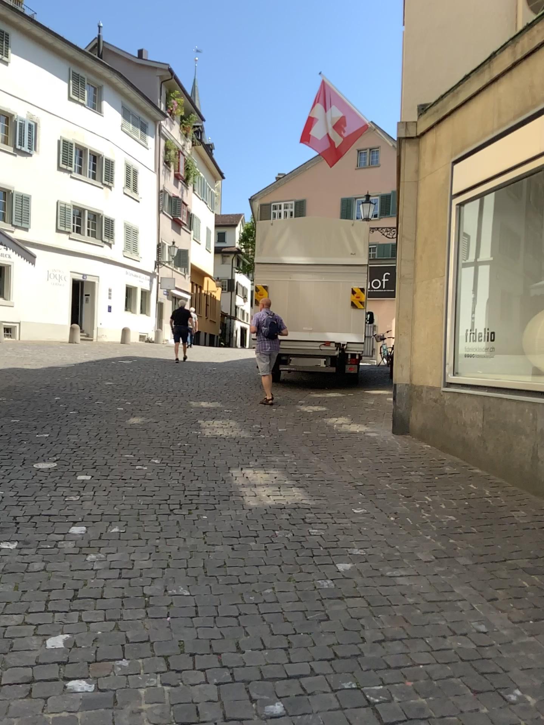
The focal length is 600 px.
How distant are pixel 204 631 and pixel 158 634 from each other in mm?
198

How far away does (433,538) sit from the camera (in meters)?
3.92

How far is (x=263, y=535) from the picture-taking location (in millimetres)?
3850

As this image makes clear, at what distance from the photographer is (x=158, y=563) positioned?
3.34 meters

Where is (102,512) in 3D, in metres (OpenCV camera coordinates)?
(-1.16, 1.04, 4.10)

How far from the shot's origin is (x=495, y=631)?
2811 millimetres

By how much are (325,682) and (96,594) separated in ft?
4.03

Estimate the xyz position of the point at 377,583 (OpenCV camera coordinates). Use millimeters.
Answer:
(559, 1204, 3252)

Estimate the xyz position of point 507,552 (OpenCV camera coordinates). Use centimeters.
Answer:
(144, 118, 371)

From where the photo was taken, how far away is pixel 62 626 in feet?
8.63

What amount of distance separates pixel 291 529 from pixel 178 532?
0.74m

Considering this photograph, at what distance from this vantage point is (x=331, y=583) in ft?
10.6

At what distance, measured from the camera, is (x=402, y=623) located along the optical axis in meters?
2.85

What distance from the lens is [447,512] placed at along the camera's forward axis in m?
4.41

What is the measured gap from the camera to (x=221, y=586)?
10.2ft
